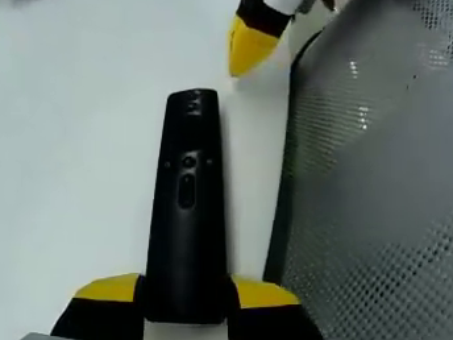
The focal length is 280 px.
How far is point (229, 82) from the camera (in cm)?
22.5
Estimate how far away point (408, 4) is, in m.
0.132
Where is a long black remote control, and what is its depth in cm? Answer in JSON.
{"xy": [185, 282], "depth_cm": 10.0}
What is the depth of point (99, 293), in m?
0.083
